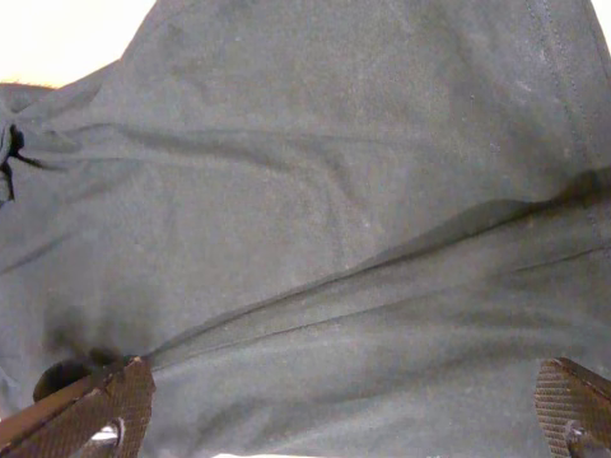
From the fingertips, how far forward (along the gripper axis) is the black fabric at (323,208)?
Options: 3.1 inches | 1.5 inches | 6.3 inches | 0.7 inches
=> 6.3 inches
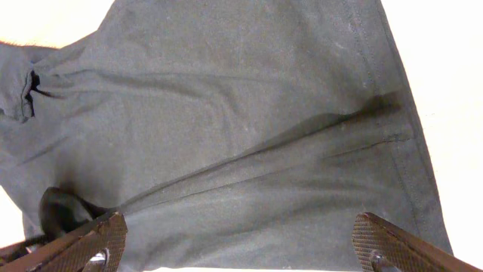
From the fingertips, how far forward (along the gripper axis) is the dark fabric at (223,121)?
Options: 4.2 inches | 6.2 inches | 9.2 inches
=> 6.2 inches
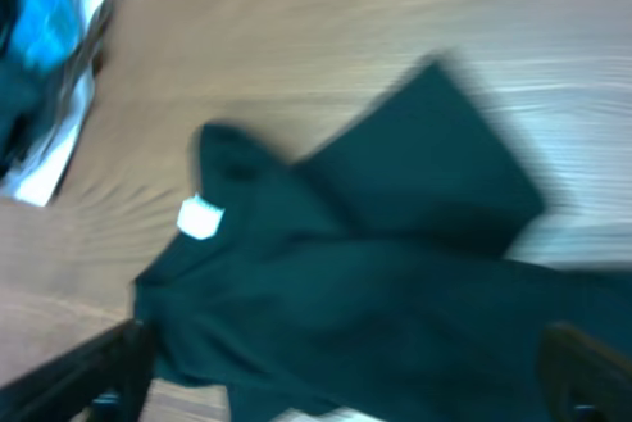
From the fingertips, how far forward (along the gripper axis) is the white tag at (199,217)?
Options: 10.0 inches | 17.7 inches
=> 10.0 inches
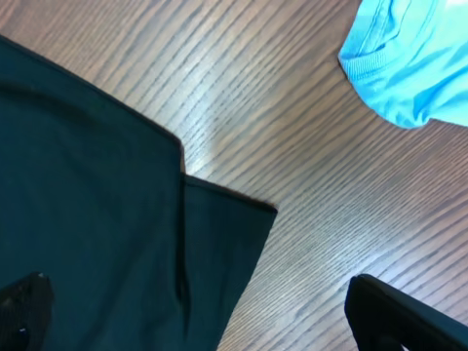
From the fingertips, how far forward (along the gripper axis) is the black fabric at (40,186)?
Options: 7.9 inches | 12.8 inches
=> 7.9 inches
